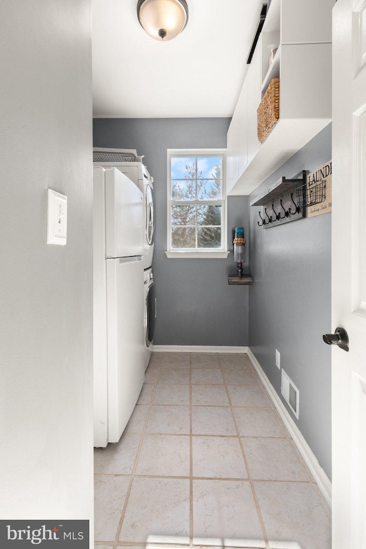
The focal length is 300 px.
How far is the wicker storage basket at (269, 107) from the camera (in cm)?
151.6
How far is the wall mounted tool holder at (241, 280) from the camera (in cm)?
322.5
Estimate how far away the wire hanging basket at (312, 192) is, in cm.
162.0
